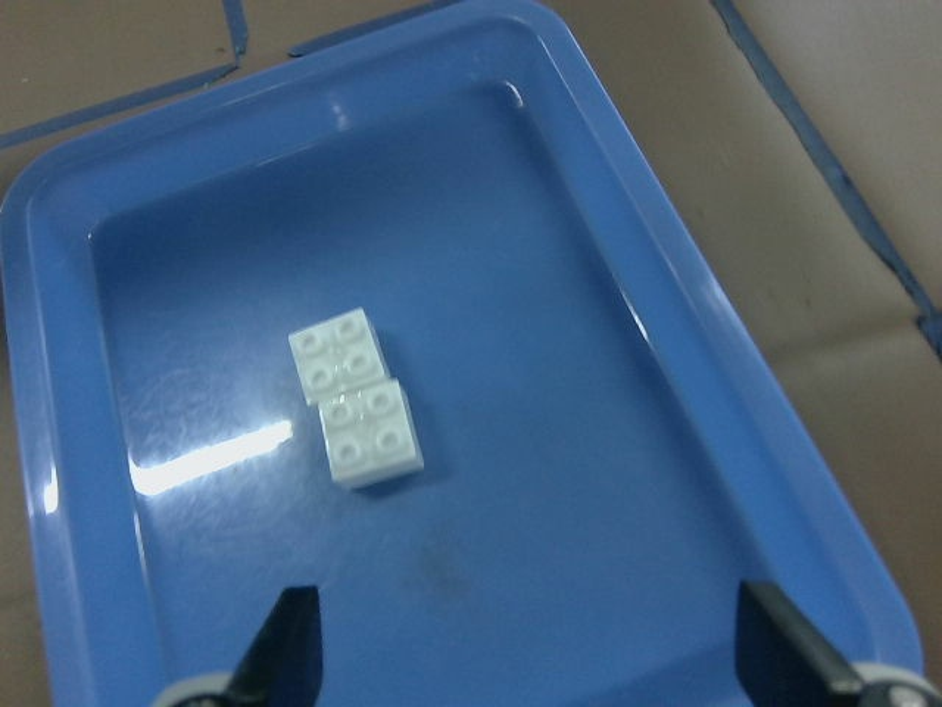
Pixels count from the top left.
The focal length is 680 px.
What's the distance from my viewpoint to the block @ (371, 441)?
25.3cm.
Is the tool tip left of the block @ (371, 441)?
No.
